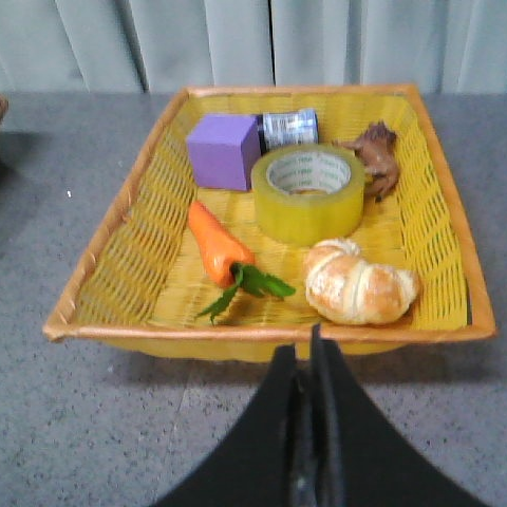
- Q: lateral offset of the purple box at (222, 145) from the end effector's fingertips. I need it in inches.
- Looks like 3.2 in to the left.
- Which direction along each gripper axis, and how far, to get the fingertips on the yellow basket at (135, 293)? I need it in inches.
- Move 5.3 in to the left, 4.5 in down and 11.0 in forward.
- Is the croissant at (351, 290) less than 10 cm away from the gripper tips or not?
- no
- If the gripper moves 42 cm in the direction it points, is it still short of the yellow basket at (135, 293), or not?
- no
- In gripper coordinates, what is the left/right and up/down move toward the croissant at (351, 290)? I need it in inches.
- In the tool frame, pointing the fingers straight at the croissant at (351, 290) calls for a shift of 1.3 in to the right and 3.8 in down.
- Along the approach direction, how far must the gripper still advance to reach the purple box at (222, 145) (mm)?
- 423 mm in the pointing direction.
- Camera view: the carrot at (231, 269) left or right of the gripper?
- From what I can see, left.
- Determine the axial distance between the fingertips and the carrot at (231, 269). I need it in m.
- Around 0.285 m forward.
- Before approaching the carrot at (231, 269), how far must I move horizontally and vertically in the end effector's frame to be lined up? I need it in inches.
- The alignment correction needed for the carrot at (231, 269) in the tool frame is 2.3 in to the left and 3.8 in down.
